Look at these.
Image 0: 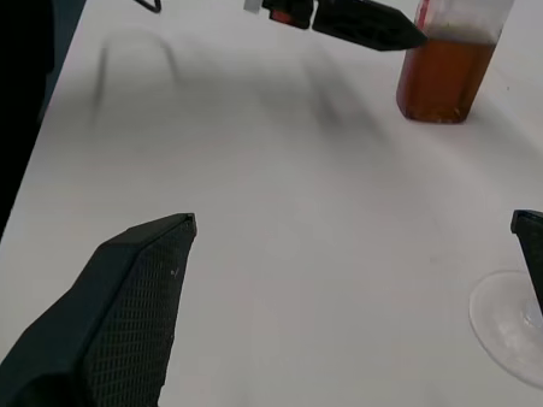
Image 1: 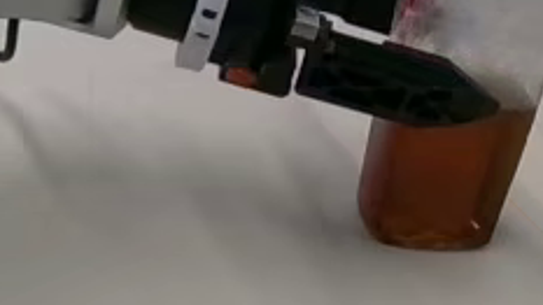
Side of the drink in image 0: right.
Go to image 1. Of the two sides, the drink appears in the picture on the right.
